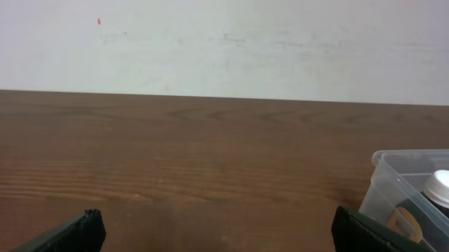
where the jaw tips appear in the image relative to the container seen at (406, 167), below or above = Below
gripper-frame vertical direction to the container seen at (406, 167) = Down
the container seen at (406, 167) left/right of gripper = Right
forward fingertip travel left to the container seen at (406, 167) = 6.4 in
